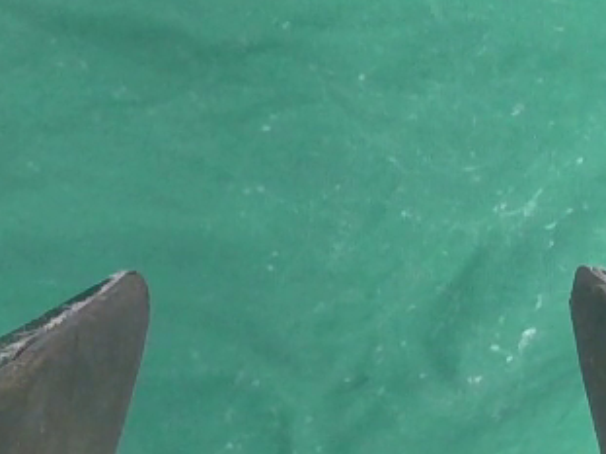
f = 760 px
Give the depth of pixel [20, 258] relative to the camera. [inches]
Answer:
9.8
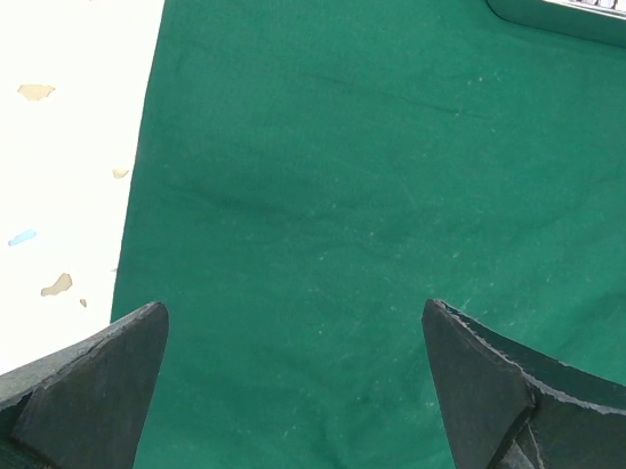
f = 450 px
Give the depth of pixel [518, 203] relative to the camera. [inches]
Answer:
12.4
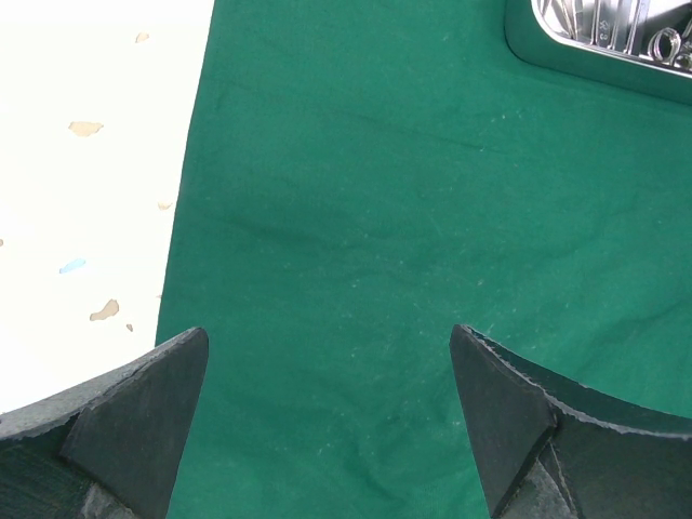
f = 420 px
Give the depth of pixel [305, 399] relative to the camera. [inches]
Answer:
11.1
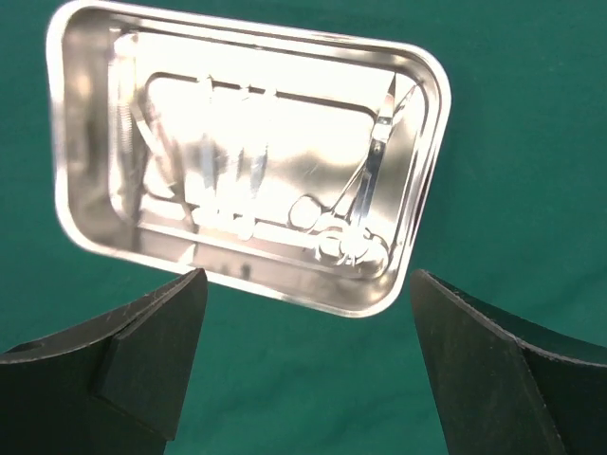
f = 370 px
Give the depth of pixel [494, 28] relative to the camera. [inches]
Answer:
8.6
